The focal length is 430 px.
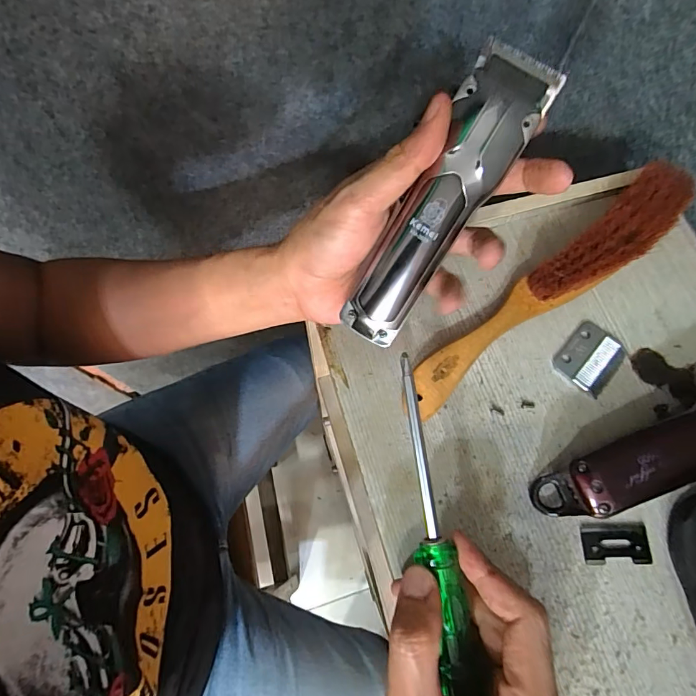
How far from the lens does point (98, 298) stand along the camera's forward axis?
34.0 centimetres

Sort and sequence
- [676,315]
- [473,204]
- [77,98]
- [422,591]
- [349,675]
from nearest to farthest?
[422,591], [473,204], [676,315], [77,98], [349,675]

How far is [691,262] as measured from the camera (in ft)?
1.080

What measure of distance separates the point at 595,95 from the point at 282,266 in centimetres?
38.8

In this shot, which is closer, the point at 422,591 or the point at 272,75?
the point at 422,591

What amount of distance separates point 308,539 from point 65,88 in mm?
1012

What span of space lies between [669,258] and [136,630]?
499 millimetres

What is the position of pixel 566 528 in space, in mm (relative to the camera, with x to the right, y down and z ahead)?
(136, 112, 265)

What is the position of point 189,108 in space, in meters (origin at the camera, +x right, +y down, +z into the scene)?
(-0.158, -0.239, 0.440)

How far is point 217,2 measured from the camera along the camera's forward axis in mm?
363

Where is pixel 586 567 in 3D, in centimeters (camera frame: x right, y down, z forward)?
(14.5, 13.3, 25.8)

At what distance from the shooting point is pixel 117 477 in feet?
1.110

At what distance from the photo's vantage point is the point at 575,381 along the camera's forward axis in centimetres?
29.6

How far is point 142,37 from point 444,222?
1.070ft

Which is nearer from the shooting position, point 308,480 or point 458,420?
point 458,420

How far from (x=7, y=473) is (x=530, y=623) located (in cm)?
27.0

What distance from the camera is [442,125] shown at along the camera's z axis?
21.5 cm

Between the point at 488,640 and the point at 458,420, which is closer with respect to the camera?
the point at 488,640

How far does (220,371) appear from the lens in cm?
65.2

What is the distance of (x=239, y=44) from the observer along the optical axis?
1.305 ft

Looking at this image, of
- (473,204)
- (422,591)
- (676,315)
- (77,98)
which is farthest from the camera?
(77,98)

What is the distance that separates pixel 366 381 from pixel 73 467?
0.666 ft

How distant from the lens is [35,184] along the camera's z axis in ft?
1.523
